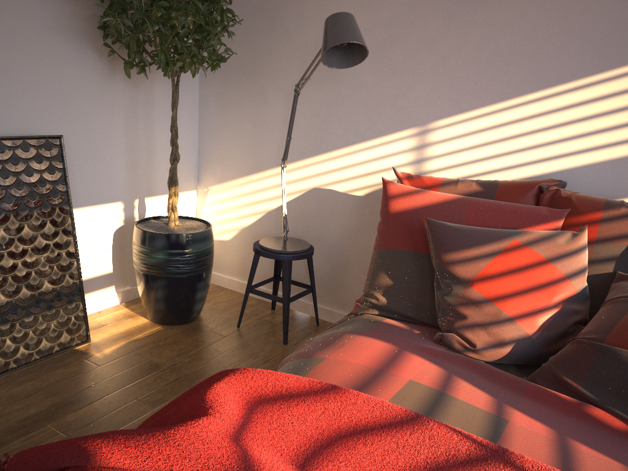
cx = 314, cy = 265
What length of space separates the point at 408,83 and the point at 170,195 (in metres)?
1.36

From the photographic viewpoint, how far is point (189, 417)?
1284 mm

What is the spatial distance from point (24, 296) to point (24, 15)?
1.25 metres

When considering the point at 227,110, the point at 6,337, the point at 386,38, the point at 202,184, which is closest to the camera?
the point at 6,337

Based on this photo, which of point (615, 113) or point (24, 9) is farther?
point (24, 9)

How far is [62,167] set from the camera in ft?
8.33

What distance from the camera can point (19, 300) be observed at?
243cm

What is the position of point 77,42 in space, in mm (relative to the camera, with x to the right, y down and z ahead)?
(-1153, -1090, 2649)

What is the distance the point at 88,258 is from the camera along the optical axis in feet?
9.82

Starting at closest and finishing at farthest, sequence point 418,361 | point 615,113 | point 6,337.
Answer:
1. point 418,361
2. point 615,113
3. point 6,337

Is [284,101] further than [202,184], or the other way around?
[202,184]

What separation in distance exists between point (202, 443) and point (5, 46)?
2.15 metres

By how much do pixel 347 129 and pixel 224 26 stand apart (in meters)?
0.80

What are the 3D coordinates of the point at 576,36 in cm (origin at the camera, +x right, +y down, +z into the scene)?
(109, -95, 226)

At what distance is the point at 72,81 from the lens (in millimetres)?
2672

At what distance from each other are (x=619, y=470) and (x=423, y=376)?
0.52m

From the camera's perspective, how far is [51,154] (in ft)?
8.17

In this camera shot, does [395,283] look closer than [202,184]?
Yes

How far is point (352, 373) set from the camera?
156 centimetres

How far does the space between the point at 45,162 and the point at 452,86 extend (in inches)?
75.5

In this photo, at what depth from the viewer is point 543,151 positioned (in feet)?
7.96

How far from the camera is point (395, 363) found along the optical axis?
1624mm

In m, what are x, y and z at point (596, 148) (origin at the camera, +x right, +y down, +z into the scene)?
(1.20, -0.50, 2.31)
